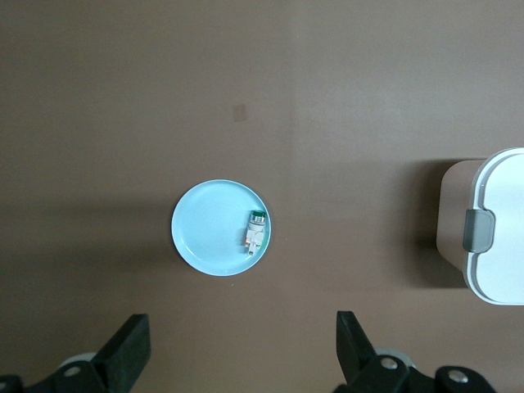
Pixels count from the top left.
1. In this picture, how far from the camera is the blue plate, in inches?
about 23.6 in
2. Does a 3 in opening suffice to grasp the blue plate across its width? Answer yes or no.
no
